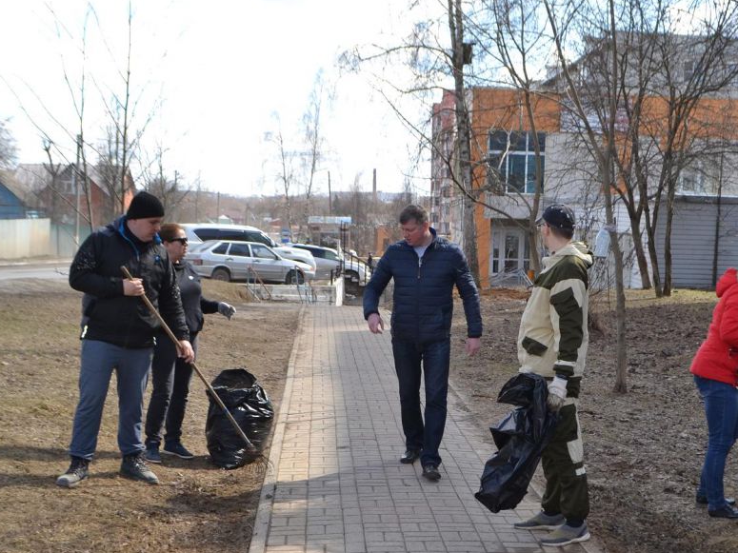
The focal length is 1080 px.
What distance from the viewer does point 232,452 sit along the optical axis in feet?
26.6

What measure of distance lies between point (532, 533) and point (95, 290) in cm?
306

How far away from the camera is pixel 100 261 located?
694 centimetres

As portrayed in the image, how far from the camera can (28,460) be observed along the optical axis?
24.3 ft

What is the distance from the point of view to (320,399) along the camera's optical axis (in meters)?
11.5

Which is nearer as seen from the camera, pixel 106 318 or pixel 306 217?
pixel 106 318

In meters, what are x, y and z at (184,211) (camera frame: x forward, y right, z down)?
(63.63, -10.49, -3.65)

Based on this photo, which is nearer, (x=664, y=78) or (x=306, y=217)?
(x=664, y=78)

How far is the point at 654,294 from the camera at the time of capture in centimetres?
2643

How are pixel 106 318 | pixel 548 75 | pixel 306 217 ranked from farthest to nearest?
1. pixel 306 217
2. pixel 548 75
3. pixel 106 318

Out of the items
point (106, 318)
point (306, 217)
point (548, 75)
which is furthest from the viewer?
point (306, 217)

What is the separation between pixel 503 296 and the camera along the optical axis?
3184cm

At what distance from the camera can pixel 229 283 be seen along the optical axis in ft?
106

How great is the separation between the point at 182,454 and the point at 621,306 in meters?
5.52

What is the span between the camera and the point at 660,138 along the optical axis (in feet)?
84.9

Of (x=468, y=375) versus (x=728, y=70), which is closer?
(x=468, y=375)

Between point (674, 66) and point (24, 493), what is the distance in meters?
19.0

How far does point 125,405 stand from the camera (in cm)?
725

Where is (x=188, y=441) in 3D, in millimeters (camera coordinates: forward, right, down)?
(9136, -1502, 1382)

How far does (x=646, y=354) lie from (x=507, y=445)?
32.7 ft

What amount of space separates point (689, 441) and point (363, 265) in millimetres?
29275

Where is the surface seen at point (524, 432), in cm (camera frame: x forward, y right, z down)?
(582, 85, 85)

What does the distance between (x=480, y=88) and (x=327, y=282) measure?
59.2ft
